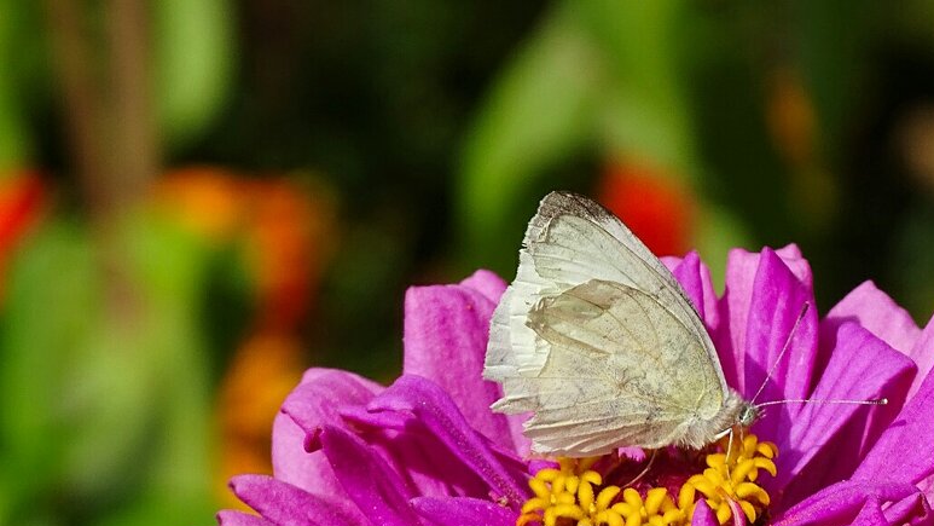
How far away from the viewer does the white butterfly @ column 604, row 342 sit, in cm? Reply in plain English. The white butterfly @ column 604, row 342 sits 24.3 cm from the camera.
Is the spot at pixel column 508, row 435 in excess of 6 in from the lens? Yep
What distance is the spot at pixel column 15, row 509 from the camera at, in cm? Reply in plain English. Relative to the camera, the spot at pixel column 15, row 509 sits at a depth of 31.1 cm.
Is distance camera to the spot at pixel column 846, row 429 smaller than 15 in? Yep
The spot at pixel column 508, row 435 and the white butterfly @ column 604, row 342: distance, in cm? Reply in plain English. The real-world distance between the spot at pixel column 508, row 435 and the white butterfly @ column 604, row 342 is approximately 1.7 cm.
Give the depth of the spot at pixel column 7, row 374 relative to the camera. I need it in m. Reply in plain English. The z-distance from the camera to the spot at pixel column 7, row 374 is 0.318 m.
